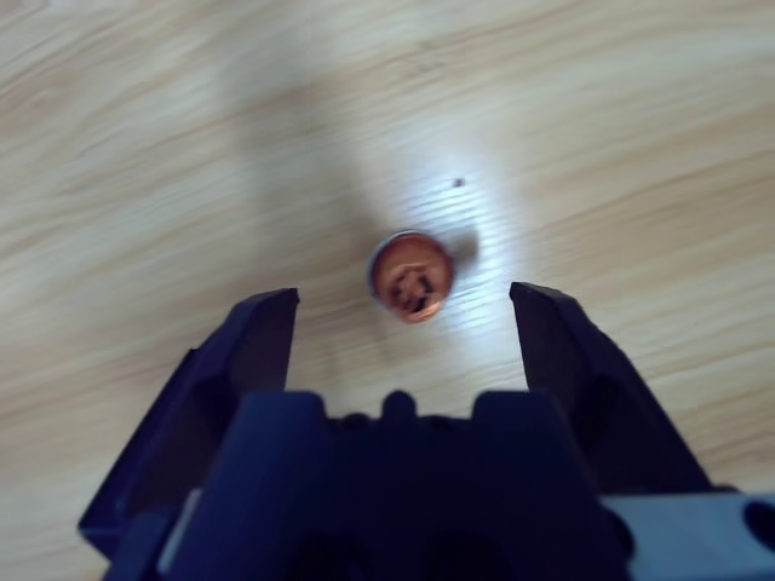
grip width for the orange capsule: 3 cm
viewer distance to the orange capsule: 13 cm
